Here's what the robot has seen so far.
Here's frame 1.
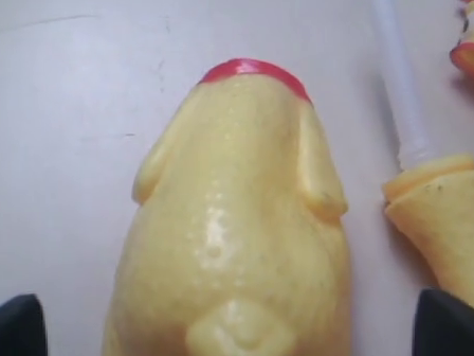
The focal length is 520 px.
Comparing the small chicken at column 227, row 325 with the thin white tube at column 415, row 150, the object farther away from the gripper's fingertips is the thin white tube.
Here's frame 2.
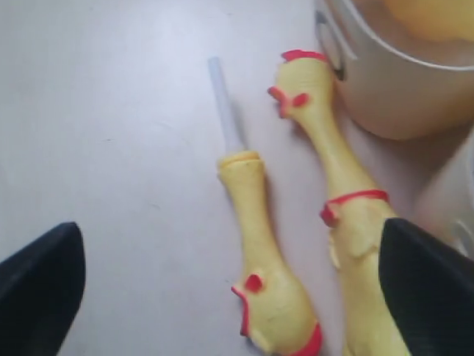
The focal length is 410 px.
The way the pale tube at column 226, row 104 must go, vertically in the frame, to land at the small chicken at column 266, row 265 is down.
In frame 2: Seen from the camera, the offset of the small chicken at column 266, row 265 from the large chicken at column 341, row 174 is 5.4 cm left, 6.7 cm down and 0.4 cm forward.
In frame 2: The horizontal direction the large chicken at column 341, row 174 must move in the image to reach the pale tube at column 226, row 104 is left.
